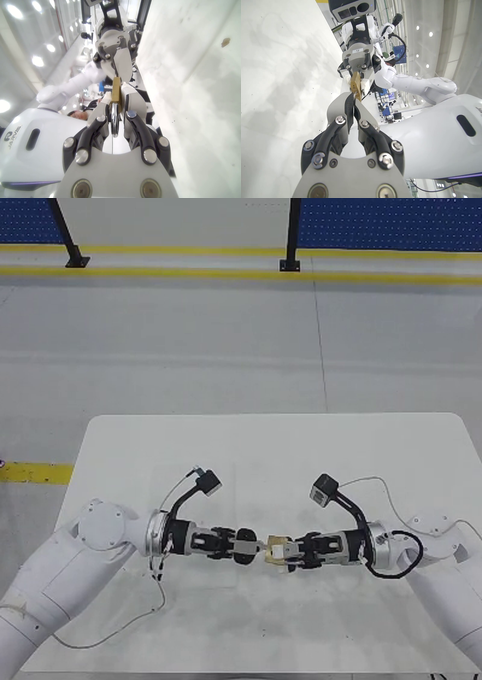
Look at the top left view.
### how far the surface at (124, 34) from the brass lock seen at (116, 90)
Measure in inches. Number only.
5.3

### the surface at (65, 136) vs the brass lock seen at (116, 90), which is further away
surface at (65, 136)

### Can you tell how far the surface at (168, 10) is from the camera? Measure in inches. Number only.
10.0

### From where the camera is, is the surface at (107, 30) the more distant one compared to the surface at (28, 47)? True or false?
False.

